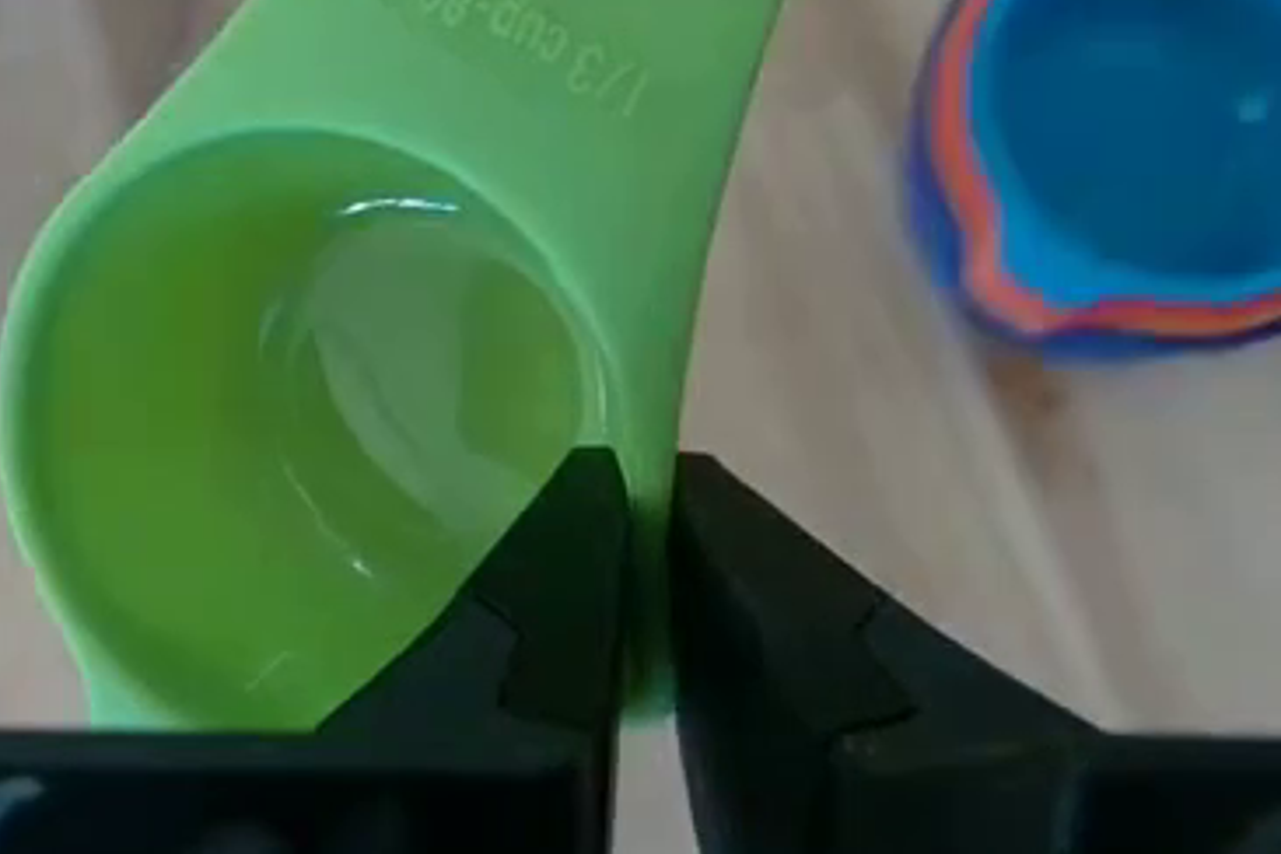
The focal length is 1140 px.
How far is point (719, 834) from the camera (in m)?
0.081
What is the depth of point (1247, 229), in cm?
20.1
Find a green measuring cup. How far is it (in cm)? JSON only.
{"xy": [365, 271], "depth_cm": 13.0}
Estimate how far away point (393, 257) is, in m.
0.130
